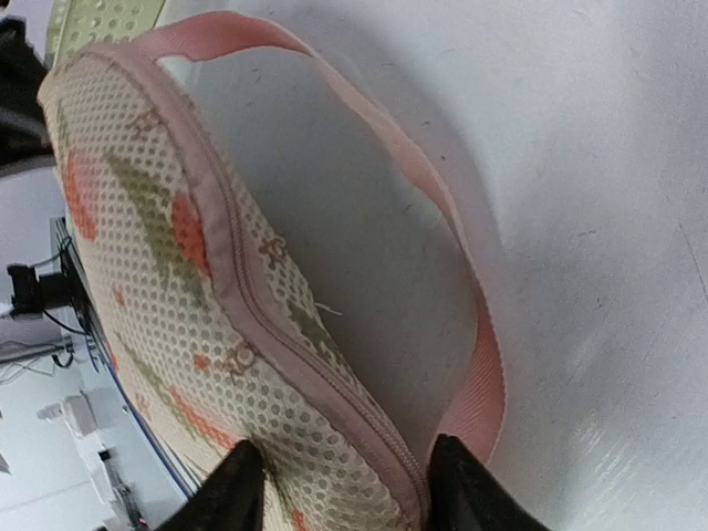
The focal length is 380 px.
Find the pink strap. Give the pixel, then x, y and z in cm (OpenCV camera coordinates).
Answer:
(423, 172), at (2.6, -3.2, 12.4)

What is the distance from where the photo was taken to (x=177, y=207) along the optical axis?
0.09 m

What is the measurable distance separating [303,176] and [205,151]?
0.248 feet

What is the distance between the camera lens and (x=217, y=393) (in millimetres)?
83

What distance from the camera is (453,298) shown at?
0.406 ft

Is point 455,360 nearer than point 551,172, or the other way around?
point 551,172

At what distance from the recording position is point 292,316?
0.09 m

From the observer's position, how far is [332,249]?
0.16 metres

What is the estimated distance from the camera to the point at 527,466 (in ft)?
0.36

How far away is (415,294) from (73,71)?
147mm

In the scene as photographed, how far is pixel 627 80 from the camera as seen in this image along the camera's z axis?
0.07 metres

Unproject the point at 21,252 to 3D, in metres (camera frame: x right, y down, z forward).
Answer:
(-0.679, -0.029, 0.595)

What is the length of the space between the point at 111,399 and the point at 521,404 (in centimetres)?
64.0

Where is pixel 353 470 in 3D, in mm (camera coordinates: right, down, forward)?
(1, 44, 73)

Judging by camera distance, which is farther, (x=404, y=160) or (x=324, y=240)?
(x=324, y=240)

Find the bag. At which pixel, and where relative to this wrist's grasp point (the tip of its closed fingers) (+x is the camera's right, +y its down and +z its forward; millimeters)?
(166, 253), offset (-45, -54, -8)

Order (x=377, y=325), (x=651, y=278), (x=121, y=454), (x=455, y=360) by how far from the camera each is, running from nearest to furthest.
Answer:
(x=651, y=278) < (x=455, y=360) < (x=377, y=325) < (x=121, y=454)

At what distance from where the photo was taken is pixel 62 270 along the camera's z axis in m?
0.54

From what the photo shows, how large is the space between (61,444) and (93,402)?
83.6 centimetres
